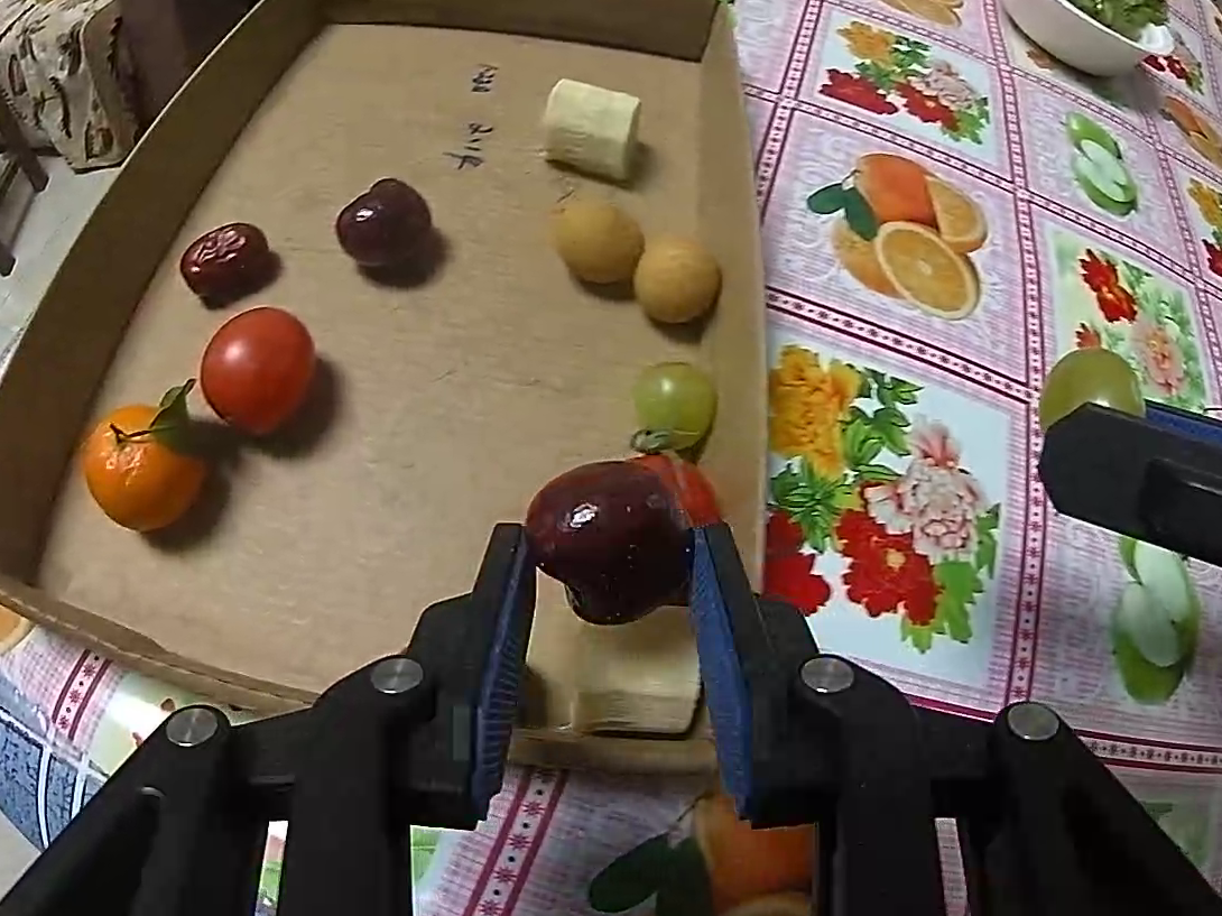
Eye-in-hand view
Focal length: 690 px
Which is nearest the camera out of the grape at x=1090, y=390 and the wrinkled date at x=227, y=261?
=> the grape
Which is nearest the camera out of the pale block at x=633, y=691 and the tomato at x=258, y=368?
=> the pale block
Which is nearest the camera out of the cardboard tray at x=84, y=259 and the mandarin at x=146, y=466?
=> the mandarin
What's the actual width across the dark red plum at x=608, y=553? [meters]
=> About 0.027 m.
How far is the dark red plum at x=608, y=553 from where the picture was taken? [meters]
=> I'd say 0.110 m.
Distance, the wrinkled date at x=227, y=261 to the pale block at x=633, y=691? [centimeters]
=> I'd say 17.3 cm.
